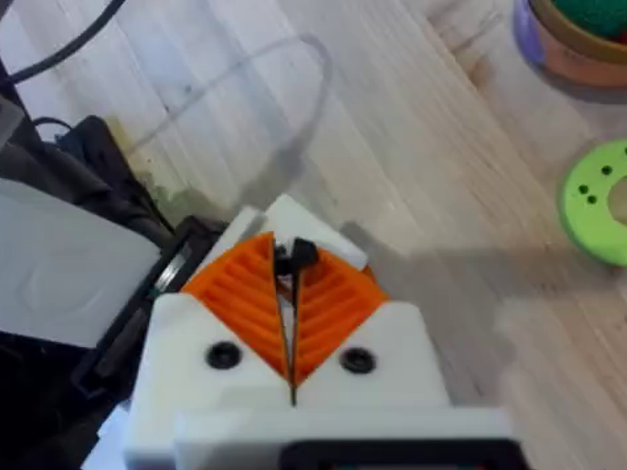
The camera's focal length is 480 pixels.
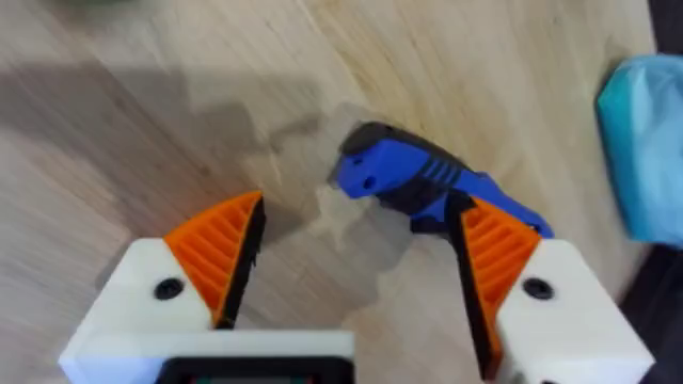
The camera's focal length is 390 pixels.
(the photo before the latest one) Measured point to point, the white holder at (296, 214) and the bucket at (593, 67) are 21.9 cm apart.
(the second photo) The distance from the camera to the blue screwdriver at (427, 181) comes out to 21.5 cm.
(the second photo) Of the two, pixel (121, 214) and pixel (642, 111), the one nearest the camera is pixel (121, 214).
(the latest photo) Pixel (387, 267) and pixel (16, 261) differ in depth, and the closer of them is pixel (16, 261).
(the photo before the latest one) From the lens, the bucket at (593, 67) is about 30.8 cm away.
